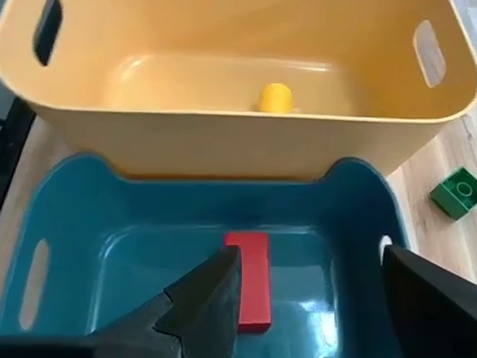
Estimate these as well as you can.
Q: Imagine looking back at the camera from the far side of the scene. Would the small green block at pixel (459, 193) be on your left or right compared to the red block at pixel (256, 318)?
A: left
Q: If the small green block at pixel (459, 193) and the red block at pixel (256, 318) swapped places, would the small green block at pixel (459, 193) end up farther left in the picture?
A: yes
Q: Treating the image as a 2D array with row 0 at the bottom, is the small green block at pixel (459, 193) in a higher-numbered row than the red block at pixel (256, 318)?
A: yes
